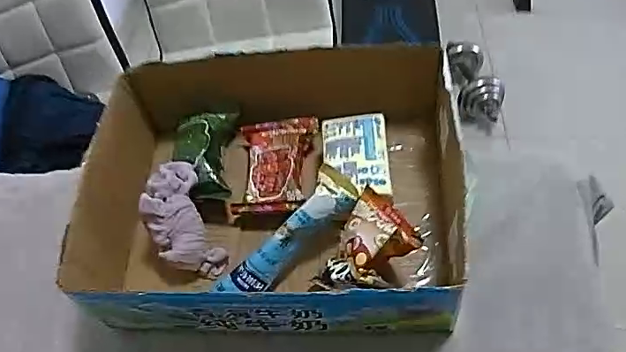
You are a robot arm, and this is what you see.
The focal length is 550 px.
Find a cardboard box and give the pixel. column 89, row 179
Give the pixel coordinates of the green snack bag. column 202, row 145
Point to a red snack bag. column 274, row 162
